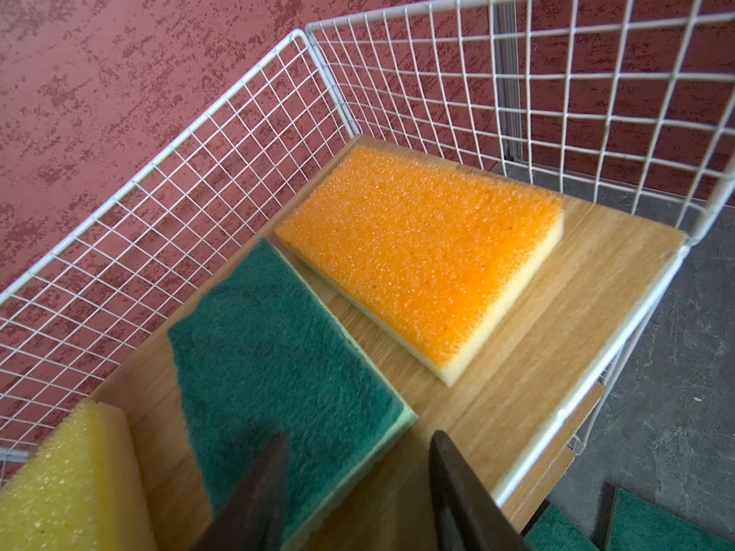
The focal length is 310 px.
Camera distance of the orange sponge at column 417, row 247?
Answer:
12.3 cm
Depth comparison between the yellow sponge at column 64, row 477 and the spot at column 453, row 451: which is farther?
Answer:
The yellow sponge at column 64, row 477
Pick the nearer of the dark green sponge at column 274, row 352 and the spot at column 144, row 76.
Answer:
The dark green sponge at column 274, row 352
